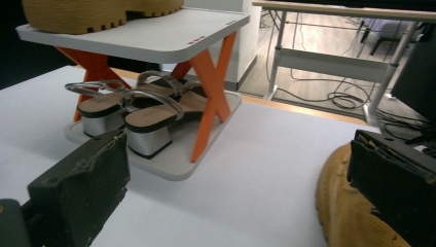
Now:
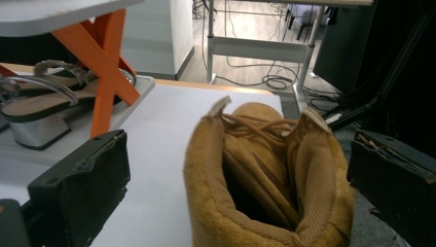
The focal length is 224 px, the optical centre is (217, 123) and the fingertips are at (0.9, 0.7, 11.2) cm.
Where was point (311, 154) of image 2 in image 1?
out of view
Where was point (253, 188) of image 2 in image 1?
out of view
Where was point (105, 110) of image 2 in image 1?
[207, 128]
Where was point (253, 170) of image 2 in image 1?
out of view
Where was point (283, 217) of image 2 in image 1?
out of view
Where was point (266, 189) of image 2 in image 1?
out of view
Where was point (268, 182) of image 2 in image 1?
out of view
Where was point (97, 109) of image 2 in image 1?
[202, 127]
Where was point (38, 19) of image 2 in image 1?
[186, 48]
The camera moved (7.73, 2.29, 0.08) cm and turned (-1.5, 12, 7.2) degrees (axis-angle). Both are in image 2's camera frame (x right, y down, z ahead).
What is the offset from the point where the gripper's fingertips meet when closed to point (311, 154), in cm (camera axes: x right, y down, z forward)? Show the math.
In image 1: out of view, so can't triangulate
Depth by eye ≈ 13.1 cm
Right of the camera = (x − centre x) × depth ÷ focal length = (311 − 217) × 13.1 ÷ 224 = 5.5 cm
Down from the camera = (y − centre y) × depth ÷ focal length = (154 − 123) × 13.1 ÷ 224 = 1.8 cm
Offset = (right, down, depth) − fingertips = (5.5, 1.8, 13.1) − (0.9, 0.7, 11.2) = (4.6, 1.1, 1.9) cm
Is that point where the fingertips would close? maybe
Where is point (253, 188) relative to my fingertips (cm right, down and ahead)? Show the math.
In image 1: out of view, so can't triangulate
Depth by eye ≈ 13.7 cm
Right of the camera = (x − centre x) × depth ÷ focal length = (253 − 217) × 13.7 ÷ 224 = 2.2 cm
Down from the camera = (y − centre y) × depth ÷ focal length = (188 − 123) × 13.7 ÷ 224 = 4.0 cm
Offset = (right, down, depth) − fingertips = (2.2, 4.0, 13.7) − (0.9, 0.7, 11.2) = (1.3, 3.3, 2.5) cm
Is that point where the fingertips would close? no
